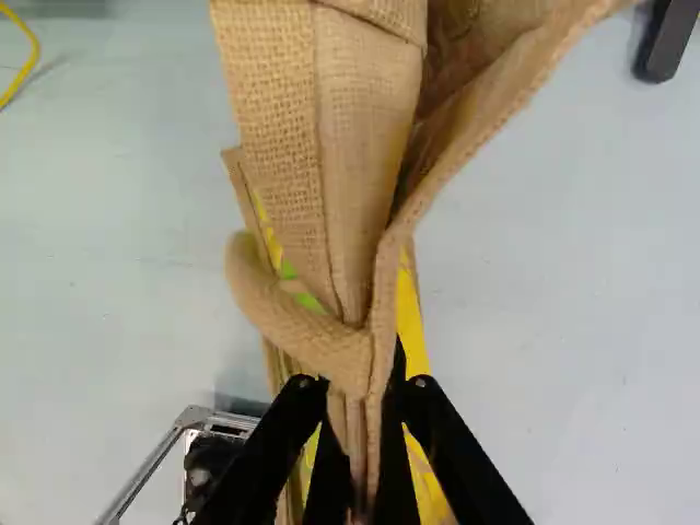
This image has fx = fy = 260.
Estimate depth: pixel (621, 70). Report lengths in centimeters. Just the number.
46.5
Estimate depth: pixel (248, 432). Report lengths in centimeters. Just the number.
58.3
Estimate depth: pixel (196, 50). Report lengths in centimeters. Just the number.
45.0
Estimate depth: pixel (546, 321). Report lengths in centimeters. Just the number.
60.6
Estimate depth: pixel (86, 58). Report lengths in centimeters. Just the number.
44.7
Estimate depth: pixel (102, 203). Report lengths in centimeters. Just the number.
52.1
